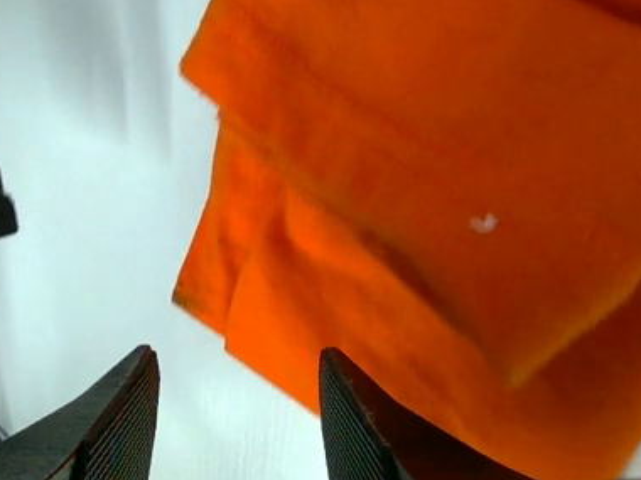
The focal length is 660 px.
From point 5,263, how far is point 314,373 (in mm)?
260

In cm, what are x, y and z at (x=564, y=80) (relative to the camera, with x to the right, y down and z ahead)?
(4.3, -2.8, 12.4)

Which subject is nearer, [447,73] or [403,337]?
[447,73]

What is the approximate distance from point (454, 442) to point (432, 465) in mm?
11

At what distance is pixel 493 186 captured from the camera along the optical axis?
0.127 meters

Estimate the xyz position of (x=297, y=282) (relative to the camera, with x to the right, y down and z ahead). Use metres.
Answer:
(-0.007, 0.012, 0.193)

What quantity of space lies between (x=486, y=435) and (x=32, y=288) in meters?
0.289

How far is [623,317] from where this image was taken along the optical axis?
5.38 inches

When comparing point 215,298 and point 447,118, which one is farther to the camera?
point 215,298

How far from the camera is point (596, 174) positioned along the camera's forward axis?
0.392ft

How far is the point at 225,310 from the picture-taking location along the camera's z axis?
0.725ft

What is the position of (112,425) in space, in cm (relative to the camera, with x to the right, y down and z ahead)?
(-3.1, 2.7, 9.3)

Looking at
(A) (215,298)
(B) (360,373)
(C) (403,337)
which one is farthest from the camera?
(A) (215,298)

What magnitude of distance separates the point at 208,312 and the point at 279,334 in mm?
36

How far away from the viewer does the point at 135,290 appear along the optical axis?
0.290 m

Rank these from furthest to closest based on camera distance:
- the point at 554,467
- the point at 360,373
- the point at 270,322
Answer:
the point at 270,322
the point at 554,467
the point at 360,373

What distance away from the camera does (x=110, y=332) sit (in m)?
0.319

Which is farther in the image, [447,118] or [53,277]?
[53,277]

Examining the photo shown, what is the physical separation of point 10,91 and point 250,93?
0.202 metres

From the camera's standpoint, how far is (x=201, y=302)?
0.226 metres

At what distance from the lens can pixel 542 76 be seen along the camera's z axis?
0.125m

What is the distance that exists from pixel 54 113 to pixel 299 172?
182mm

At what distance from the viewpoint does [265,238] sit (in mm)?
198
